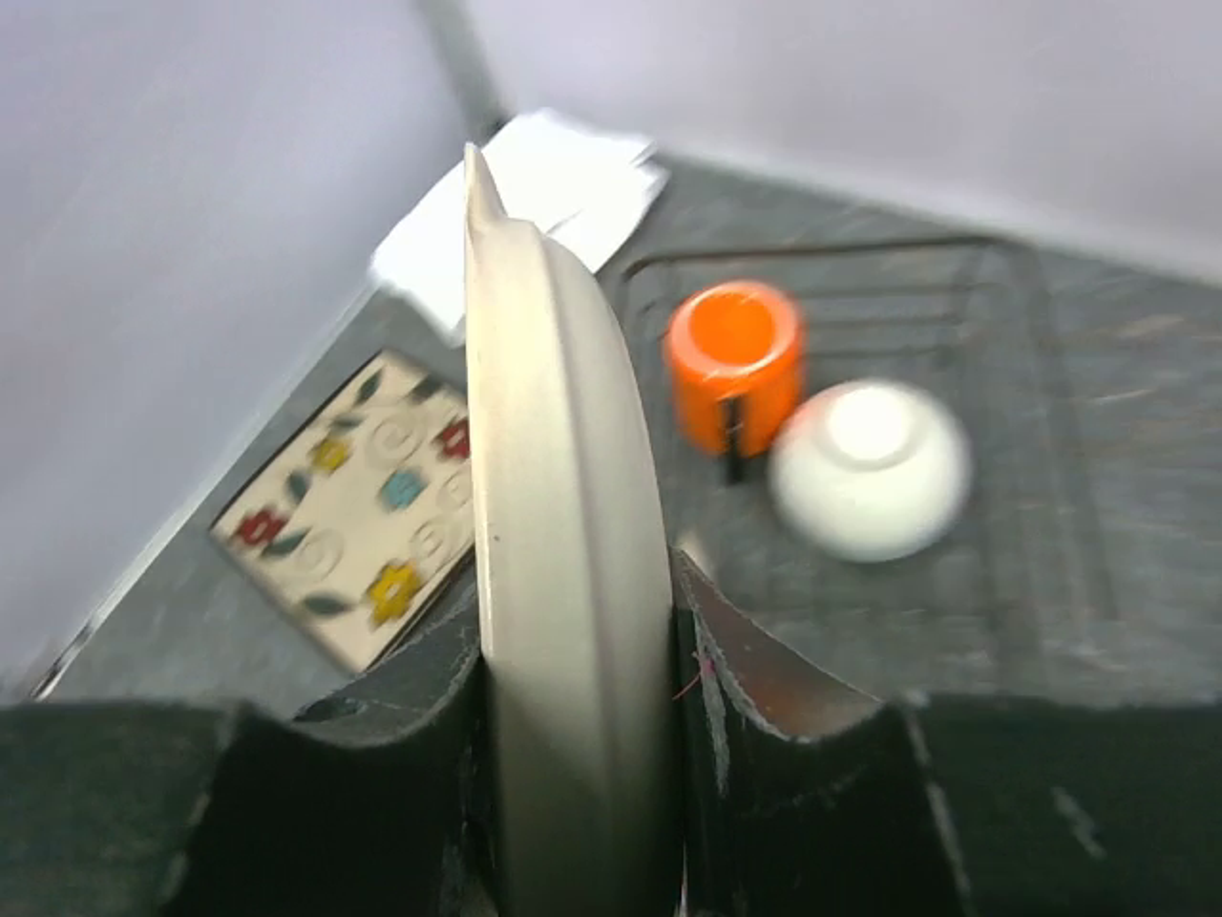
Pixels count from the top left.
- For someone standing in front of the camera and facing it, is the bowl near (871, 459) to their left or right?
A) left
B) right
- A
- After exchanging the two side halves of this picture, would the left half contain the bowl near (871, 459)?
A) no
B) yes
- B
